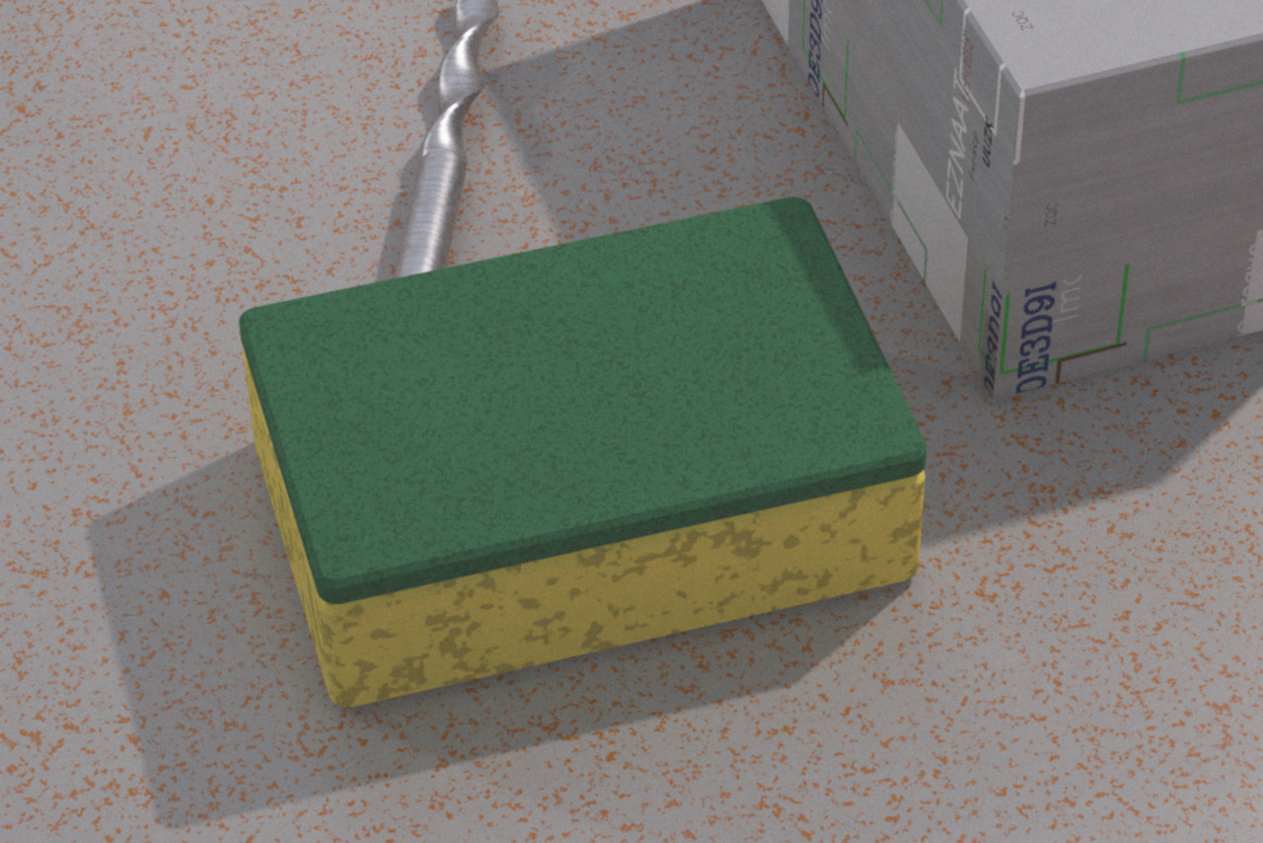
Range to the point at (187, 595)?
A: 24.2 inches
B: 12.8 inches
Answer: A
Range to the sponge @ (580, 448)?
A: 13.2 inches
B: 23.4 inches
Answer: B
Range to the point at (482, 374)?
A: 16.3 inches
B: 7.6 inches
C: 11.1 inches
D: 23.8 inches
Answer: D
